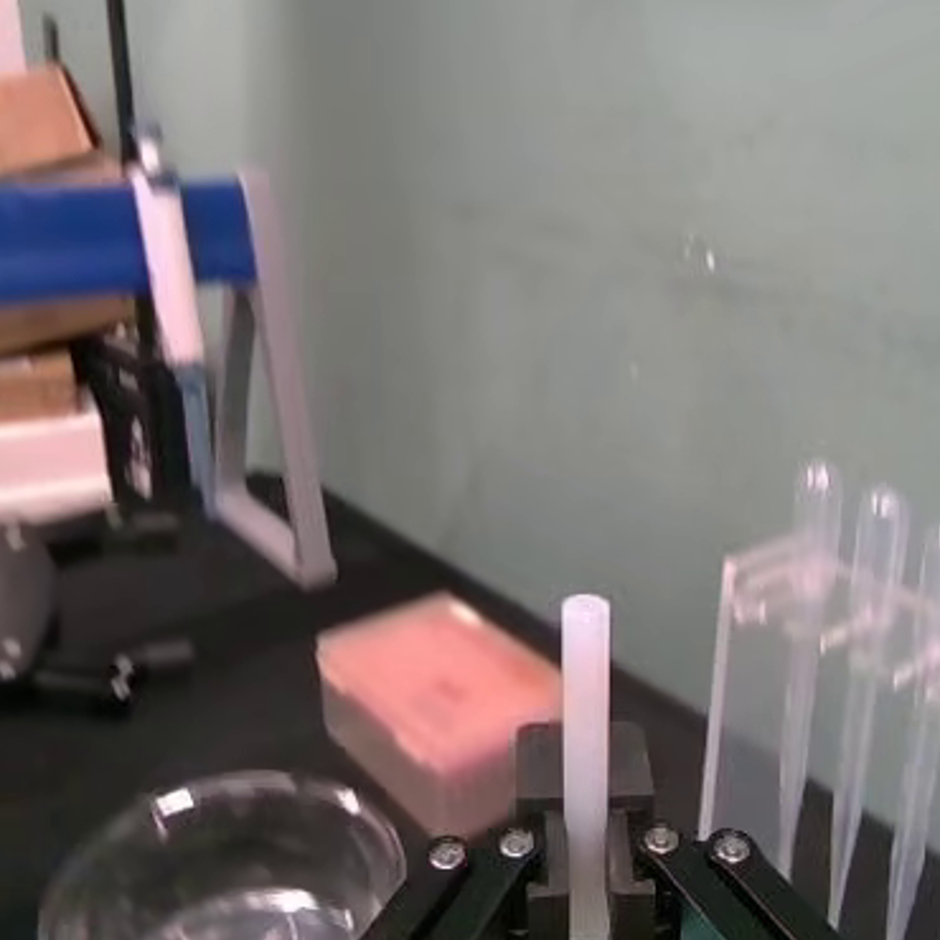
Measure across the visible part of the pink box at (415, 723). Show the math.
Real size ≈ 9.4 cm
Endpoints: (368, 772), (504, 635)
Size in pixels = √((504 − 368)² + (772 − 635)²) = 193 px
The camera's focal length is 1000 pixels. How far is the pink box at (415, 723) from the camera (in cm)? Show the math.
Depth = focal length × real size ÷ size in pixels = 1000 × 9.4 ÷ 193 = 48.7 cm
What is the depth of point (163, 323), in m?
0.611
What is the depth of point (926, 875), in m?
0.434
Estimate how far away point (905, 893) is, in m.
0.290
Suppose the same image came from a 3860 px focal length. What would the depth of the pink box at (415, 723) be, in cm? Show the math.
Depth = focal length × real size ÷ size in pixels = 3860 × 9.4 ÷ 193 = 188.0 cm
